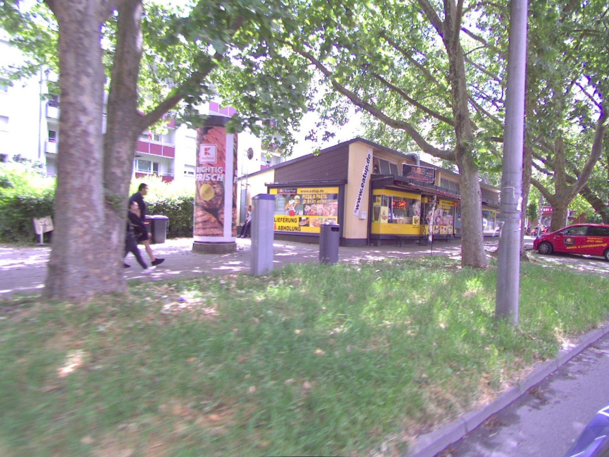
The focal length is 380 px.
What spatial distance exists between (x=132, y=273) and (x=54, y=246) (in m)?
3.82

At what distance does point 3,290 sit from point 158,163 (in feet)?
108

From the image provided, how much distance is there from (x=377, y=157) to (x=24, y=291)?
14894 mm

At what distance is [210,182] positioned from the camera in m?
11.9

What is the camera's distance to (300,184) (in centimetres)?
1683

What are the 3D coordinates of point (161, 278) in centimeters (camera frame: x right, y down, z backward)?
(-254, 87, -678)

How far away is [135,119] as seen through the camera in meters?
5.25

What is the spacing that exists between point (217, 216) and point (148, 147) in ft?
87.0

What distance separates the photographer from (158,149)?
35.6m

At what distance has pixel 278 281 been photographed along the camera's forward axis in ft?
22.5

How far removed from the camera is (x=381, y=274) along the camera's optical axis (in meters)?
7.47

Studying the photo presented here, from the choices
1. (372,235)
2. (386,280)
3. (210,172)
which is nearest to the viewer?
(386,280)

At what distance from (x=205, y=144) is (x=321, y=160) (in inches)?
241

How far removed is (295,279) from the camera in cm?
691

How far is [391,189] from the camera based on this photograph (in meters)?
16.6

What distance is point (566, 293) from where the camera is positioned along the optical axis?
6.28 meters

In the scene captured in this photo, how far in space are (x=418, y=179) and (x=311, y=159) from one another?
5.01 metres

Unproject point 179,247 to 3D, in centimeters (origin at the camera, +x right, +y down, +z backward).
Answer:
(-431, 63, -1304)

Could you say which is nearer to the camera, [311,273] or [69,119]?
[69,119]

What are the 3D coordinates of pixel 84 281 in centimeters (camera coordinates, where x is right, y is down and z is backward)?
(-247, 58, -427)

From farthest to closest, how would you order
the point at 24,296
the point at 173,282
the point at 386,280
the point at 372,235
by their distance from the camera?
1. the point at 372,235
2. the point at 386,280
3. the point at 173,282
4. the point at 24,296

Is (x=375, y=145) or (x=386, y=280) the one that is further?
(x=375, y=145)

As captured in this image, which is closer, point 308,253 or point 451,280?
point 451,280
